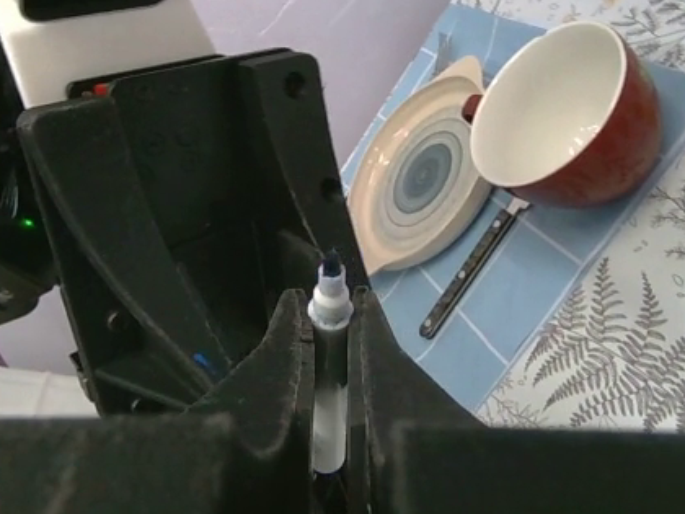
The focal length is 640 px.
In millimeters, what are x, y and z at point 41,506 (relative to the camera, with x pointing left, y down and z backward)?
(15, 13, -33)

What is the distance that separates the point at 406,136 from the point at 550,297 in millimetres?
259

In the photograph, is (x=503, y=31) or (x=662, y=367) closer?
(x=662, y=367)

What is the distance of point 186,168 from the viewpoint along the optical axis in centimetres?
18.0

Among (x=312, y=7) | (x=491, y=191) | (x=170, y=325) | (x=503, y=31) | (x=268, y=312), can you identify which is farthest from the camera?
(x=312, y=7)

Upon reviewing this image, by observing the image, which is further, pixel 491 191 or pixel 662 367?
pixel 491 191

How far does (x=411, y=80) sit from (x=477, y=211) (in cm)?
22.6

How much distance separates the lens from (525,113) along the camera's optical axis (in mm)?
417

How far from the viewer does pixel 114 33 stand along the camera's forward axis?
176 mm

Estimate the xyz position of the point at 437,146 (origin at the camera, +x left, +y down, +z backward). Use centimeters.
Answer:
(-8.6, -10.0, -57.4)

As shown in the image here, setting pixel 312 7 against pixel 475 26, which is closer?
pixel 475 26

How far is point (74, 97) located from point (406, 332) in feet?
1.27

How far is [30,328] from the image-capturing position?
29.40 inches

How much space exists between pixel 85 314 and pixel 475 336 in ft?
1.11

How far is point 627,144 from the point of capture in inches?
13.99

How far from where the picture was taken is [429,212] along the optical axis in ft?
1.78

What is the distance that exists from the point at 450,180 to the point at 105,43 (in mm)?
398

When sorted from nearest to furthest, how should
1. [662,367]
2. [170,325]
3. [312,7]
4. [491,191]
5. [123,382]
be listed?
[170,325] < [123,382] < [662,367] < [491,191] < [312,7]

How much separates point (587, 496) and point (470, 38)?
2.045 feet

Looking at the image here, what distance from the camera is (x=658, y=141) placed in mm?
375

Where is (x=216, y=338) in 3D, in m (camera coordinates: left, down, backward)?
(0.031, 0.020, -0.158)

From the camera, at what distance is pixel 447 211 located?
520 mm

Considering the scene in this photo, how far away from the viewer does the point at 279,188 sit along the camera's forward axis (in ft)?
0.60
